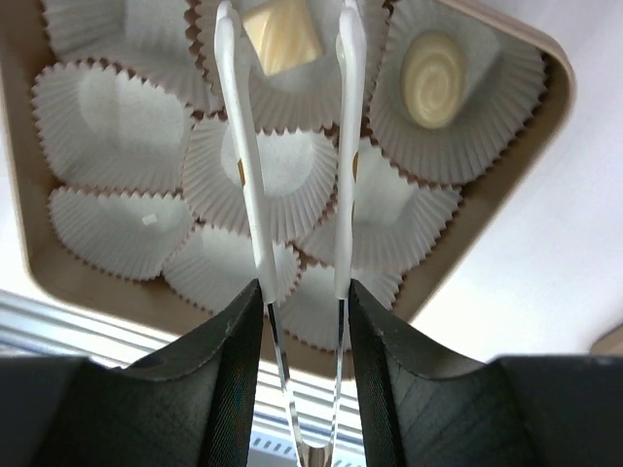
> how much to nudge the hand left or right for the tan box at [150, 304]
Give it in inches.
3.4 in left
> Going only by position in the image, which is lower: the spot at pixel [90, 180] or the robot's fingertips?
the robot's fingertips
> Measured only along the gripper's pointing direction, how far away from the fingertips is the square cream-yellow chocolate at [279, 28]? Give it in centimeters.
7.7 cm
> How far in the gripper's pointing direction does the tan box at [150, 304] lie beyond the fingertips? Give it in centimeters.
2.7 cm
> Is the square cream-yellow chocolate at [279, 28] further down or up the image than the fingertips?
up
